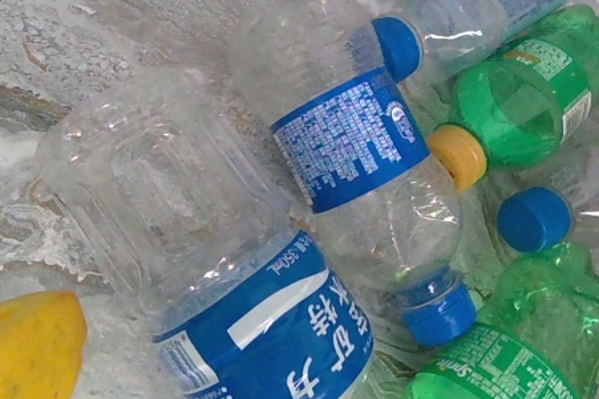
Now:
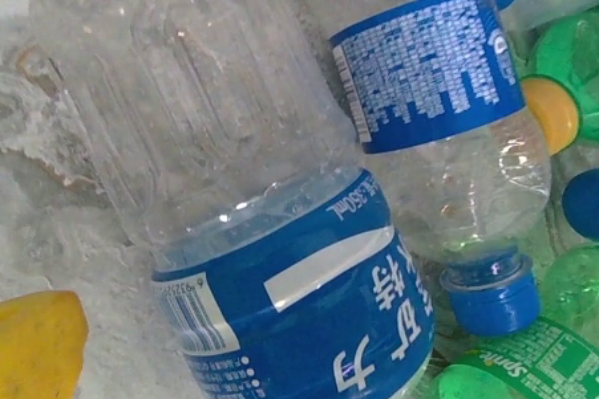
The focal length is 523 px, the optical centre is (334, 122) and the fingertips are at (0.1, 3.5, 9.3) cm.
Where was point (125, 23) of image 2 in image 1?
[102, 161]
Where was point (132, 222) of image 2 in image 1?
[130, 301]
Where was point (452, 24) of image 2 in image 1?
[353, 107]
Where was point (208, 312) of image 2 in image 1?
[193, 358]
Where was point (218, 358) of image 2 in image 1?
[205, 392]
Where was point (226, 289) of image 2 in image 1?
[202, 339]
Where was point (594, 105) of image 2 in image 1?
[497, 139]
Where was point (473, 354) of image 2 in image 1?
[432, 363]
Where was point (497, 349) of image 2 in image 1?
[449, 355]
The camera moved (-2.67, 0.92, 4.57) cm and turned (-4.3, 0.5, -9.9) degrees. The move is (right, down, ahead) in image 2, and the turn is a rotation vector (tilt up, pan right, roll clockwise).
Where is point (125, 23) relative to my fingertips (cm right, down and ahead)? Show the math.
Same point in image 1: (102, 161)
Lens distortion: small
With the camera's turn undone = (102, 161) rotated by (4.3, -0.5, 9.9) degrees = (97, 81)
Shift in y = 81 - 23 = 58 px
Pixels from centre = 81 - 122 = -41 px
Depth = (focal length × move down - pixels from centre × move ahead) / shift = (523 × 0.92 - (-41) × 4.57) / 58 = (481.16 - (-187.37)) / 58 = 668.53 / 58 = 11.5 cm
Right of the camera = (x - centre x) × depth / focal length = (125 - 334) × 11.5 / 523 = -4.6 cm
Down from the camera = (y - centre y) × depth / focal length = (23 - 122) × 11.5 / 523 = -2.2 cm
From the fingertips = (right, down, depth) - fingertips = (-4.6, -2.2, 11.5) - (0.1, 3.5, 9.3) = (-4.7, -5.7, 2.2) cm
Between the fingers? no
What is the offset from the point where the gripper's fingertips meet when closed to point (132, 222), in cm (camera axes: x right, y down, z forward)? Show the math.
Same point in image 1: (130, 301)
Lens distortion: small, but the point shifts too little to triangulate reliably
Depth by eye ≈ 11.9 cm
Right of the camera = (x - centre x) × depth / focal length = (132 - 334) × 11.9 / 523 = -4.6 cm
Down from the camera = (y - centre y) × depth / focal length = (222 - 122) × 11.9 / 523 = 2.3 cm
From the fingertips = (right, down, depth) - fingertips = (-4.6, 2.3, 11.9) - (0.1, 3.5, 9.3) = (-4.7, -1.2, 2.6) cm
Between the fingers? no
